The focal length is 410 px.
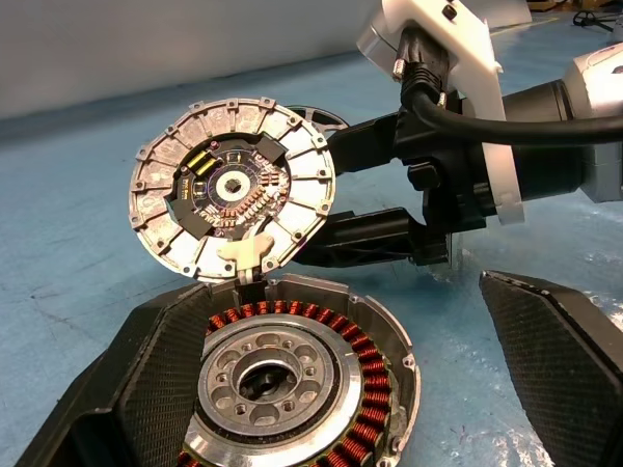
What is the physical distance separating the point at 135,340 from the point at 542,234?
24.0cm

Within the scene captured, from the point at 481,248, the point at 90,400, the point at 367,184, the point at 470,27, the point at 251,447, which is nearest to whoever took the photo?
the point at 90,400

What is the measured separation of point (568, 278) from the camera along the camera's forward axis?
0.696 feet

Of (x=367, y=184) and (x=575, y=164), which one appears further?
(x=367, y=184)

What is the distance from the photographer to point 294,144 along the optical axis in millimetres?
198

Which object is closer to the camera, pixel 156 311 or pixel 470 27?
pixel 156 311

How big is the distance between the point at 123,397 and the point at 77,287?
186 mm

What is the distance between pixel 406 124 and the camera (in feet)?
0.55

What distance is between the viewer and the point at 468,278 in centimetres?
20.6

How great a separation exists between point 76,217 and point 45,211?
0.03 m

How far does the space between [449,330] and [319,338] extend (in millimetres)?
67

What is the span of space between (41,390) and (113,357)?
0.13 metres

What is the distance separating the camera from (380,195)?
0.883 feet

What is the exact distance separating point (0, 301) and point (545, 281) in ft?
0.81

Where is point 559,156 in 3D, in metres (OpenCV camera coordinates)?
(0.097, -0.031, 0.161)

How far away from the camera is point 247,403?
4.93 inches

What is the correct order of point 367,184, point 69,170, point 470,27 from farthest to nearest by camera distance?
point 69,170, point 367,184, point 470,27

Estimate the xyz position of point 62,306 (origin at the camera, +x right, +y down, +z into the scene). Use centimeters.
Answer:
(-12.8, 3.8, 20.7)

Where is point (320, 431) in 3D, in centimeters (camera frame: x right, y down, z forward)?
(0.3, 5.8, 11.9)

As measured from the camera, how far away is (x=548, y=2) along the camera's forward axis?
2.790ft

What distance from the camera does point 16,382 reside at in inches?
6.63

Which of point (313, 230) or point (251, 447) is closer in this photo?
point (251, 447)

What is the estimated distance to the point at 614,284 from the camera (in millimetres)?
210
